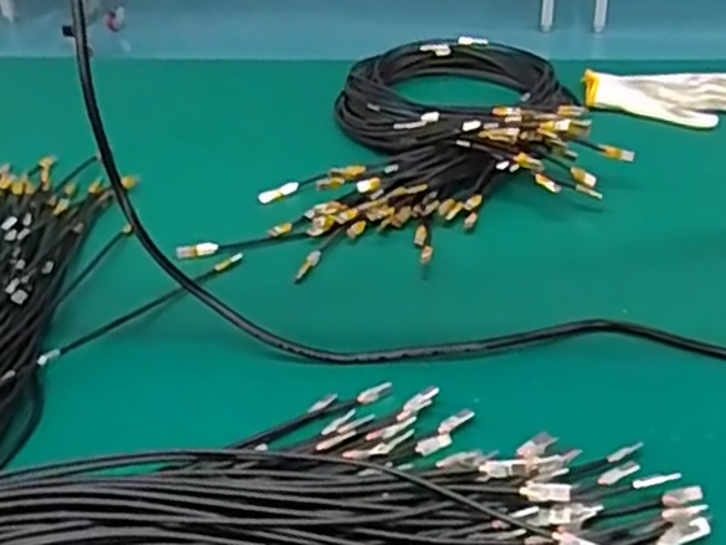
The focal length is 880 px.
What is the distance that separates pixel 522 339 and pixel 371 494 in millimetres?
181

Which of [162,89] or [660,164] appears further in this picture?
[162,89]

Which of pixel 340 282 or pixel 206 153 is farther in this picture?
pixel 206 153

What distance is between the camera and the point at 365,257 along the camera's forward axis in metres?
0.70

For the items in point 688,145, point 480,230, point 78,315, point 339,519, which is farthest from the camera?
point 688,145

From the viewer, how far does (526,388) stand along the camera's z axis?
21.62 inches

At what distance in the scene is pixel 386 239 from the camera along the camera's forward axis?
72.5 centimetres

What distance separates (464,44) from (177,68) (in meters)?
0.35

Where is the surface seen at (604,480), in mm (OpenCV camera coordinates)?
(129, 112, 466)

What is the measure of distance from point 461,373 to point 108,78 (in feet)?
1.70

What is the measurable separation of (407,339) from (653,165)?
0.32 meters

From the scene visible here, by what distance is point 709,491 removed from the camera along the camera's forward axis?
18.41 inches

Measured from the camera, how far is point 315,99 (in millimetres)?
1034

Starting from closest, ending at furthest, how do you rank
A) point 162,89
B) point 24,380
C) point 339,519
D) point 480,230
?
point 339,519
point 24,380
point 480,230
point 162,89

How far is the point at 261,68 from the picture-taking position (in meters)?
1.00

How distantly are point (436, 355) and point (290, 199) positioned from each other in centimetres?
27.7

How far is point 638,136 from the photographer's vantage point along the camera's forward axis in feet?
2.76

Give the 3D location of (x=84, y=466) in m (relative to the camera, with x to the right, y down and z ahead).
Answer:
(-0.151, 0.105, 0.488)

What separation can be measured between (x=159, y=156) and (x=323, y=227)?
29.0cm

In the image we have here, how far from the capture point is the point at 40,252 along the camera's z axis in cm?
72.5

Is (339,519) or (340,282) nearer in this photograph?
(339,519)

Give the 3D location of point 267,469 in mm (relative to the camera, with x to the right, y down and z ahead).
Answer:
(-54, 112, 504)

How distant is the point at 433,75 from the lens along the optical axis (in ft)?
3.33
